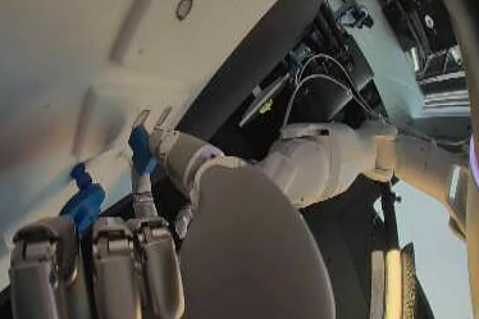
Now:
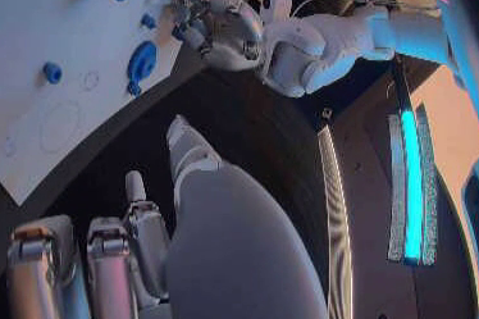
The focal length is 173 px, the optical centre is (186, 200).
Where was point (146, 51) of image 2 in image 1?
[89, 200]
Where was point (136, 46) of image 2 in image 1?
[69, 196]
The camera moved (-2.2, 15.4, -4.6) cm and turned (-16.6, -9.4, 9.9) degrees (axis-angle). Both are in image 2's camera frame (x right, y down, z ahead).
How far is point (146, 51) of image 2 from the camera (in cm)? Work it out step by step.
Same point in image 1: (89, 200)
Lens distortion: too large to triangulate
Depth ≈ 22.8 cm
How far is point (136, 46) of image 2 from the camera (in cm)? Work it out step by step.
Same point in image 1: (69, 196)
Lens distortion: too large to triangulate
Depth ≈ 21.3 cm
